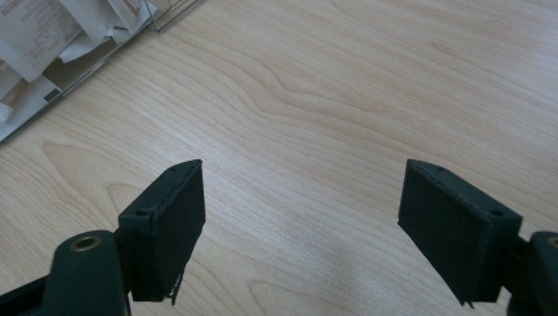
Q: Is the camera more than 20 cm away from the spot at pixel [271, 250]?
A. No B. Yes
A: A.
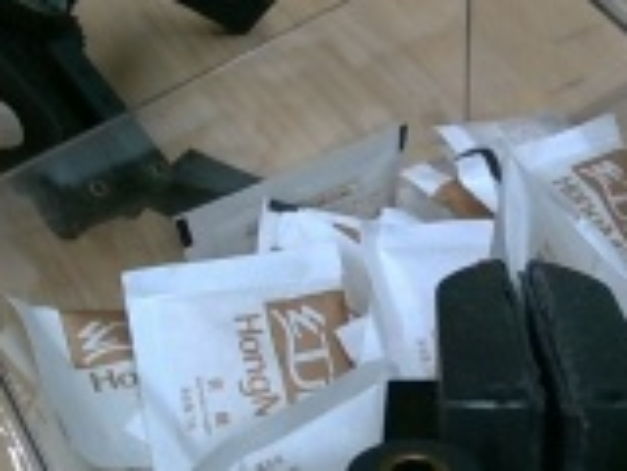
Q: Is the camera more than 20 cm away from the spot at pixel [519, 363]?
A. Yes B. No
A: B.
